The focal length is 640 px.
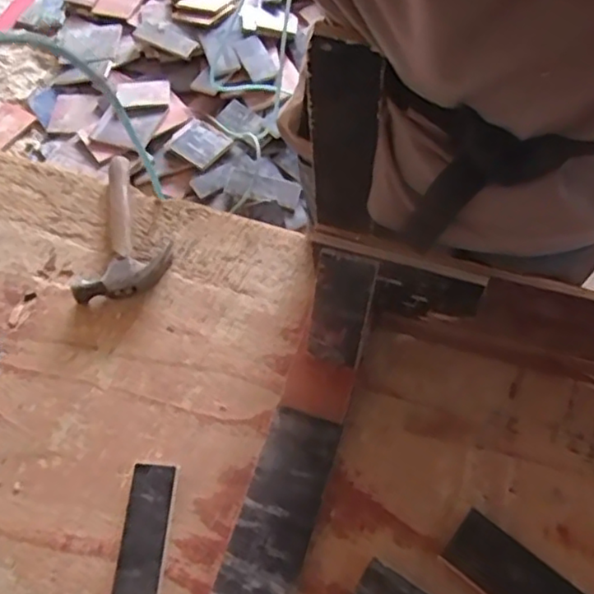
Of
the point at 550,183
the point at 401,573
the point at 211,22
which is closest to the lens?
the point at 550,183

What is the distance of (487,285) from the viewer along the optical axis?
2.114 feet

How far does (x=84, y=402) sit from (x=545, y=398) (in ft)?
1.796

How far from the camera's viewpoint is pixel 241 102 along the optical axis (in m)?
1.833

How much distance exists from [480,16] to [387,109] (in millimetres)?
227

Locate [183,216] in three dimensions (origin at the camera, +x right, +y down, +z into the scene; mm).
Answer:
(-162, -115, 914)

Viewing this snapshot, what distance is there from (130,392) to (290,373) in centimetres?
19.7

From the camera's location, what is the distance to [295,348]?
0.780m

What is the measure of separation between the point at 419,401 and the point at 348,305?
0.504 feet

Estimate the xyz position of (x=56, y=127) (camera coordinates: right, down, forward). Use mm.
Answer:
(-714, -504, 1892)

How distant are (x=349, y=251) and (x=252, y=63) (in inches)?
55.00

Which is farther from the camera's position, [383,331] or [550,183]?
[383,331]

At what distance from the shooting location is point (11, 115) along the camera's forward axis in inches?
79.19

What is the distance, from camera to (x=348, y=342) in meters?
0.727

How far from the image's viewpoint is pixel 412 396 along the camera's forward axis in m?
0.756

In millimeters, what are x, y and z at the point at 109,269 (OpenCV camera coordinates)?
(-245, -36, 835)

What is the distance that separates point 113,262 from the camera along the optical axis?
2.774ft

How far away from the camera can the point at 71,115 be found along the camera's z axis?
190.5 centimetres

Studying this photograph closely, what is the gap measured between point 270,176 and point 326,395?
43.44 inches

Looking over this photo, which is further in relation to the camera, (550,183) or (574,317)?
(574,317)

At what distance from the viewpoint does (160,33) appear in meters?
2.017

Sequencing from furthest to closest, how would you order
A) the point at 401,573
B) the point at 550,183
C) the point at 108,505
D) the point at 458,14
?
the point at 108,505 > the point at 401,573 > the point at 550,183 > the point at 458,14

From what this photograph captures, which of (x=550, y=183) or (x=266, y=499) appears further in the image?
(x=266, y=499)
